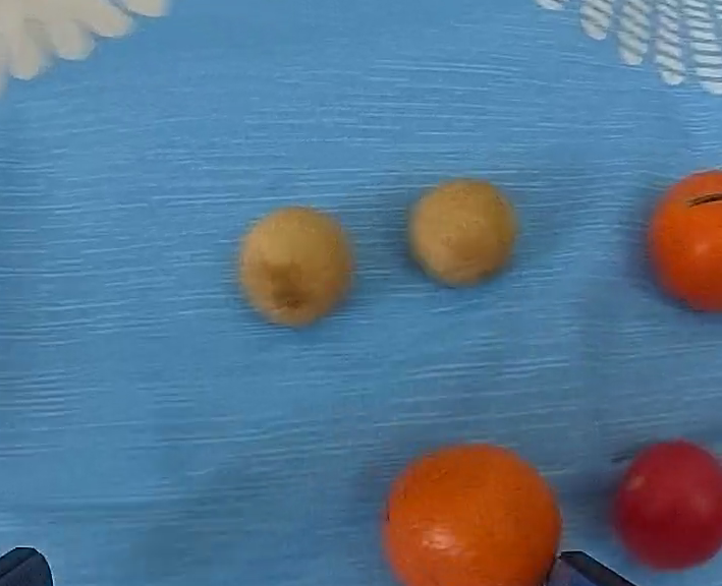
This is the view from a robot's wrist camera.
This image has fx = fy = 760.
From the camera, how far is pixel (357,532), in inches? Answer in JSON.
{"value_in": 6.3}
From the camera, how far is pixel (216,280), in inches? Answer in JSON.
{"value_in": 7.1}
From the camera, how far is pixel (601,459), in inches? Answer in JSON.
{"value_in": 6.8}
From the camera, how far is pixel (609,84), in inches? Answer in JSON.
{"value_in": 8.4}
From the camera, how far is pixel (454,266), in inches? Answer in JSON.
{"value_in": 7.0}
From the camera, how far is pixel (231,223), in inches? Answer in JSON.
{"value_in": 7.3}
How far off is pixel (601,459) from pixel (231,223), in inches? Answer in JSON.
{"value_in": 4.2}
